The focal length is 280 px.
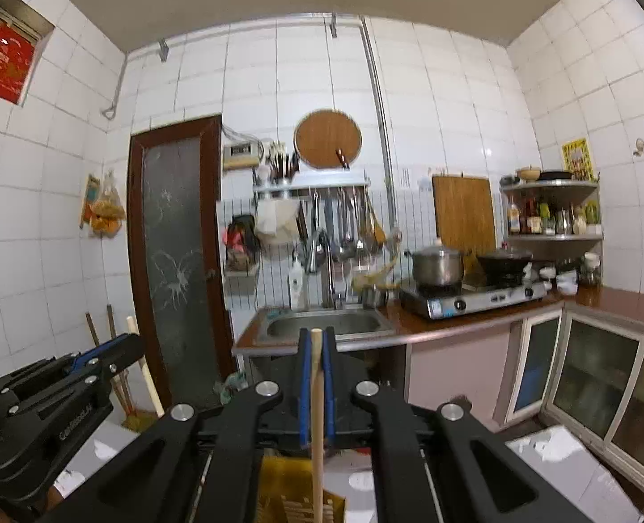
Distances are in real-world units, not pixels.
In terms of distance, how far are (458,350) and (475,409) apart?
40.9 centimetres

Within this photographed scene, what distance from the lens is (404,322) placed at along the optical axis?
1.049 metres

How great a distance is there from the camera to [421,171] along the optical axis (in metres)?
1.458

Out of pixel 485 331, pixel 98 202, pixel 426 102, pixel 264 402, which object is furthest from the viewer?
pixel 426 102

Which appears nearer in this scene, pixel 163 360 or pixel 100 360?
pixel 100 360

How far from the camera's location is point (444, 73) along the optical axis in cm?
143.4

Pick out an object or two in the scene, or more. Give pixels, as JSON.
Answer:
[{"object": "chopstick", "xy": [317, 439]}]

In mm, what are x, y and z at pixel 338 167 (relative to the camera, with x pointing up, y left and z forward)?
(501, -91, 1416)

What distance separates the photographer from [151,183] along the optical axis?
139.0cm

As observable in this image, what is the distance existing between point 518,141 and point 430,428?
2211 mm

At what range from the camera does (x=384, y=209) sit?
4.761 feet

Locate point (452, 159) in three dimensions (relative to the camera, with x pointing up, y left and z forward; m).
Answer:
(0.622, -0.798, 1.467)

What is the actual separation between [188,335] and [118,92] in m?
1.783

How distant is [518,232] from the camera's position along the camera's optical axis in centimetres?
142.9

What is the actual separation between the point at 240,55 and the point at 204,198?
0.980 metres

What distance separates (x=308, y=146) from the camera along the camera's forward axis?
1.394 meters

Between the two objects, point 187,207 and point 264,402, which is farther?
point 187,207

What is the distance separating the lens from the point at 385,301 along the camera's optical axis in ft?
4.410
